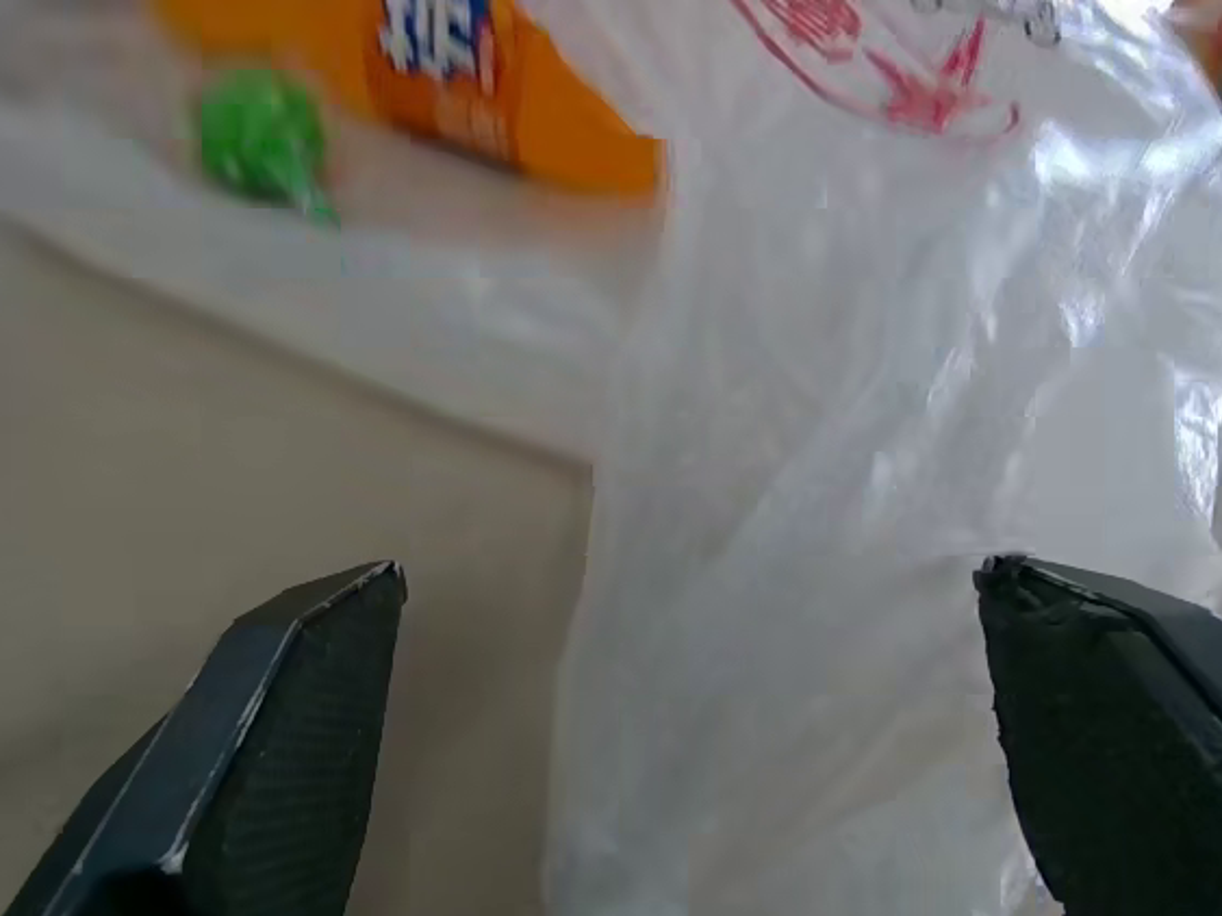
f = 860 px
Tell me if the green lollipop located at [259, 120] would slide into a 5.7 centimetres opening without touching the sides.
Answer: Yes.
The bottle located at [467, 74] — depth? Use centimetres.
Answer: Roughly 18.4 centimetres from the viewpoint.
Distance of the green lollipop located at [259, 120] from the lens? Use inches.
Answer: Roughly 7.0 inches from the viewpoint.
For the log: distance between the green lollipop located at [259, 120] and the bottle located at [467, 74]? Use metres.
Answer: Roughly 0.045 metres.
